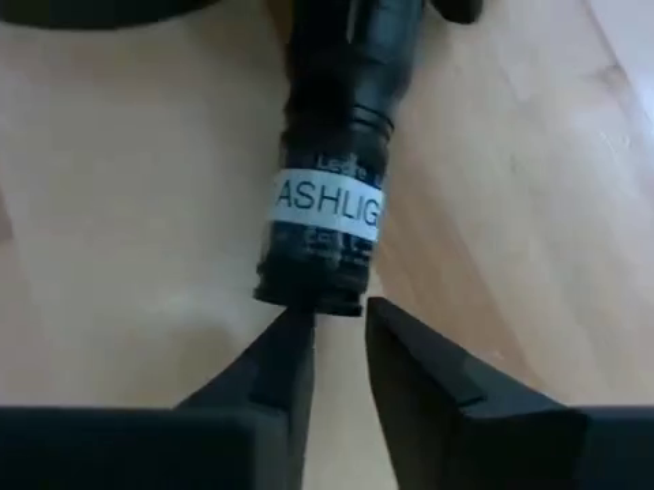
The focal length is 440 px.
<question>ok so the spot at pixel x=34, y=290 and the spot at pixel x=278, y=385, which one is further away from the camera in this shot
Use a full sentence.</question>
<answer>From the camera's viewpoint, the farther of the spot at pixel x=34, y=290 and the spot at pixel x=278, y=385 is the spot at pixel x=34, y=290.</answer>
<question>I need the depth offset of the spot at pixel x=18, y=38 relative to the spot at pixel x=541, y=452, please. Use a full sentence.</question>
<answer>Compared with the spot at pixel x=541, y=452, the spot at pixel x=18, y=38 is farther from the lens by 9.1 centimeters.</answer>
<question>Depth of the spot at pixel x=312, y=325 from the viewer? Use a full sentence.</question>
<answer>The spot at pixel x=312, y=325 is at a depth of 8.8 centimeters.</answer>
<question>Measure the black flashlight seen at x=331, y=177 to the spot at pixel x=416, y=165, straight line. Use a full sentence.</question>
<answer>The direct distance between the black flashlight seen at x=331, y=177 and the spot at pixel x=416, y=165 works out to 4.2 centimeters.</answer>
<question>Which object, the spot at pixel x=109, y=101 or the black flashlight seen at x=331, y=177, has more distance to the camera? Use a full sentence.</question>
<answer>As for the spot at pixel x=109, y=101 and the black flashlight seen at x=331, y=177, the farther away is the spot at pixel x=109, y=101.</answer>
